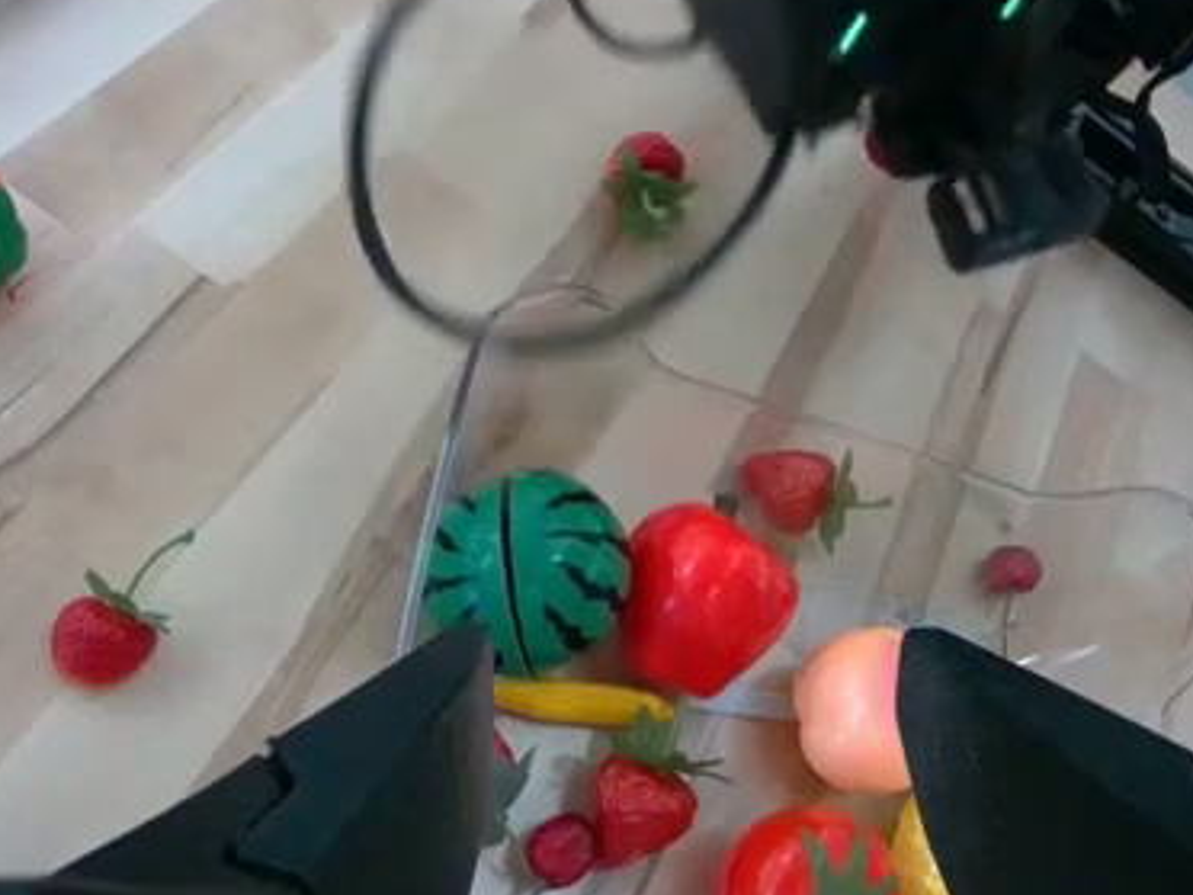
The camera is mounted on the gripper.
[request] Is the breadth of the striped green melon at (527, 572) smaller than 0.1 m?
[reply] yes
[request] Depth reading at the red tomato at (806, 890)? Answer in a sentence.
[reply] It's roughly 0.288 m from the lens.
